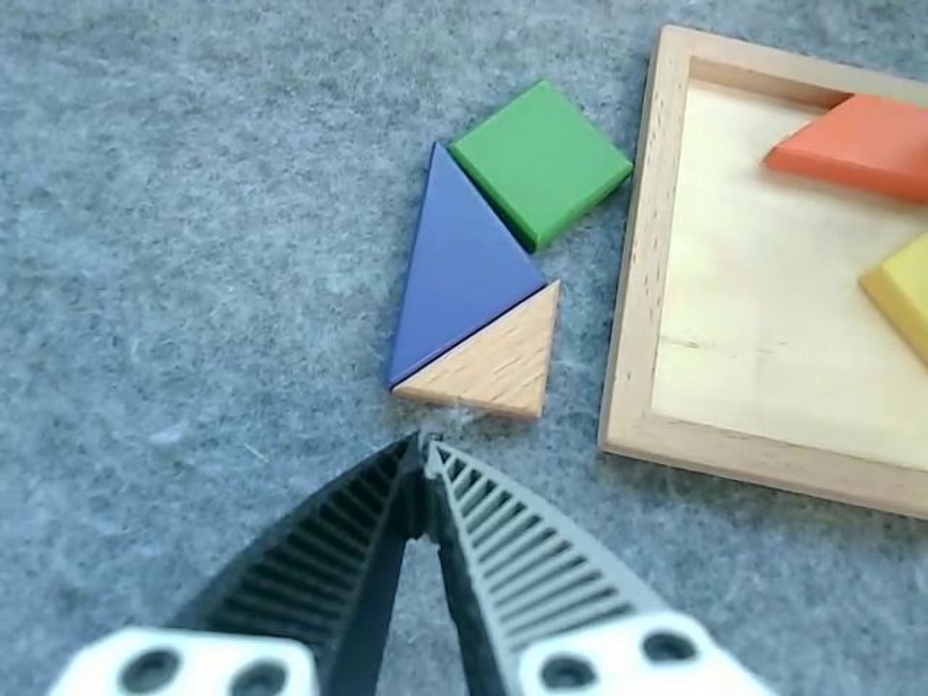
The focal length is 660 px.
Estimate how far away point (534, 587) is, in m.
0.086
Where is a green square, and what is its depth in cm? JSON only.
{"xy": [540, 161], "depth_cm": 16.0}
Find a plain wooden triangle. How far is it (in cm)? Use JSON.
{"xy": [493, 370], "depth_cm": 14.6}
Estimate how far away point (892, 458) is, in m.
0.157
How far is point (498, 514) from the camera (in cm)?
10.1
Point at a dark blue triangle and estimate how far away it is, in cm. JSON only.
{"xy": [464, 267], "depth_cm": 15.2}
